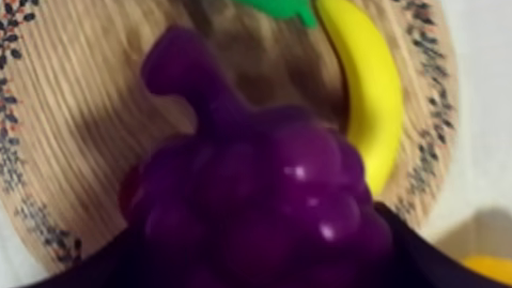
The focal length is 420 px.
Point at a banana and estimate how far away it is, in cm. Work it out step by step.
Pixel: (371, 93)
Edge pixels: (348, 94), (400, 81)
Size in the image = sqrt((400 - 348)^2 + (94 - 81)^2) = 54 px
Physical size ≈ 3.1 cm
Distance = focal length * physical size / size in the image = 420 * 3.1 / 54 = 24.1 cm
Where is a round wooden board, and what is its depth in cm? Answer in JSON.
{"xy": [40, 115], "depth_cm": 20.9}
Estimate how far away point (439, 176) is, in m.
0.273
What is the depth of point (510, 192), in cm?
31.0
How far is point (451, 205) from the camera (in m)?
0.294
